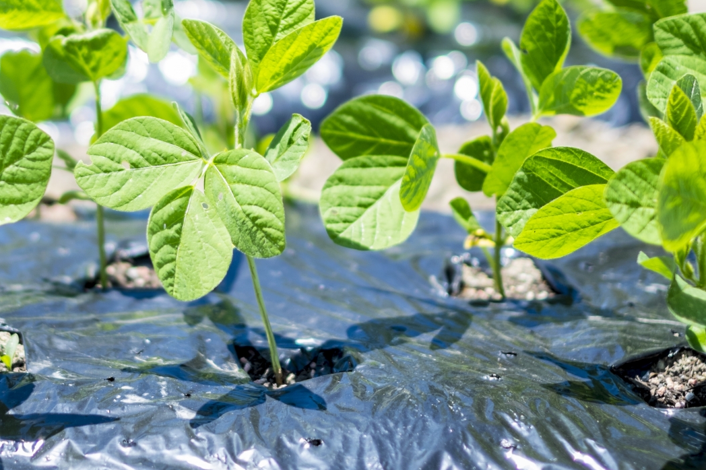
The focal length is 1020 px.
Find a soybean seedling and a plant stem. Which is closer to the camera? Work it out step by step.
Soybean seedling: at (228, 177), depth ≈ 36.7 cm
Plant stem: at (97, 206), depth ≈ 53.1 cm
Comparison: 36.7 < 53.1
Answer: soybean seedling
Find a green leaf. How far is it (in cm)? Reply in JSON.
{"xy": [139, 163], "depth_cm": 37.3}
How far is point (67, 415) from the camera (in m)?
0.389
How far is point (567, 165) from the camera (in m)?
0.375
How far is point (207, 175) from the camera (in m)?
0.371
